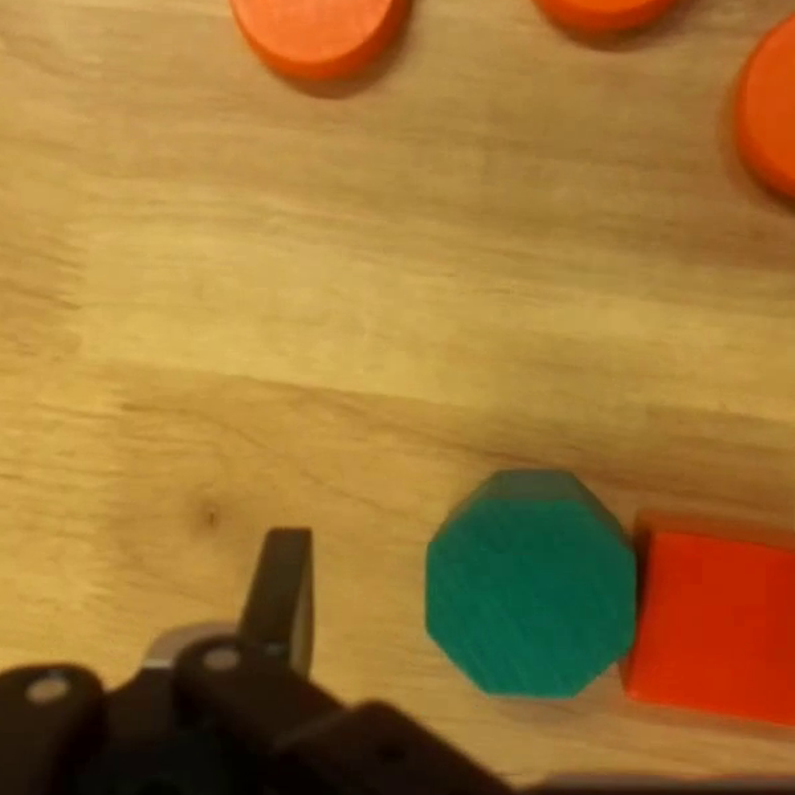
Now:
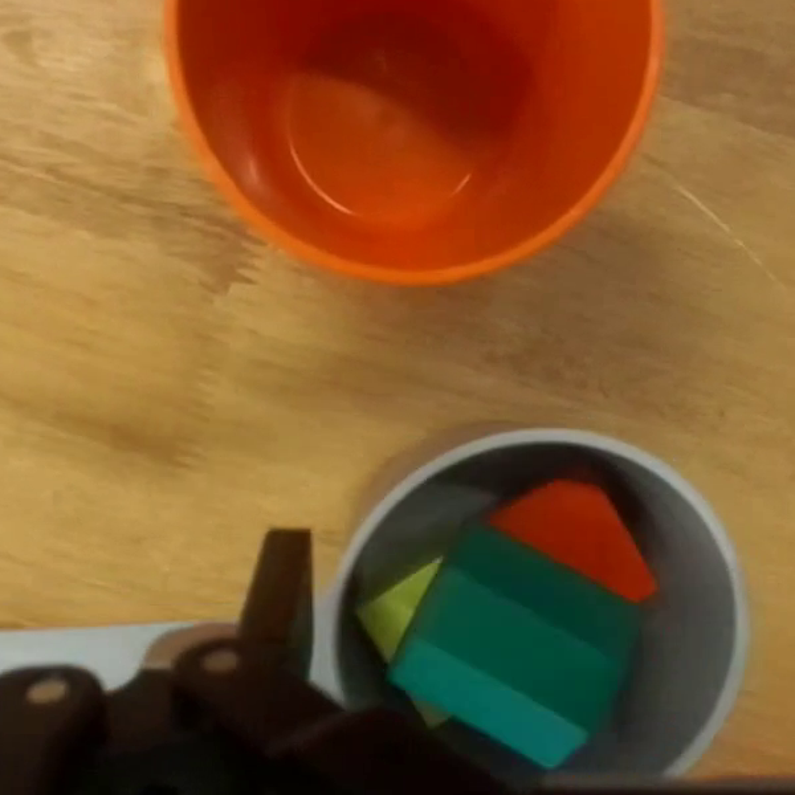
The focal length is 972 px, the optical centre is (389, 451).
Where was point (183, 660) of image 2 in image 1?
on the gripper
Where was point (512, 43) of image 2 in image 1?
out of view
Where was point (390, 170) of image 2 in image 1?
out of view
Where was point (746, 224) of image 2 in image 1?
out of view
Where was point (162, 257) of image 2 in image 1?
out of view
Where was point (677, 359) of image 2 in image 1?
out of view
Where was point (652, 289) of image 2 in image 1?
out of view
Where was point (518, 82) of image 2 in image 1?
out of view
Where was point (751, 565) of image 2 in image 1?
out of view
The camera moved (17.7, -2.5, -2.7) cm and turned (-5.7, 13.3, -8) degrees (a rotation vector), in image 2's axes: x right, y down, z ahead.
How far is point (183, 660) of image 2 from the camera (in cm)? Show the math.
Match in image 1: it moves with the camera, so can't triangulate
Estimated depth: about 11.5 cm
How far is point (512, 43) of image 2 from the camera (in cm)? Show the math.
Match in image 1: out of view, so can't triangulate
Estimated depth: about 21.4 cm
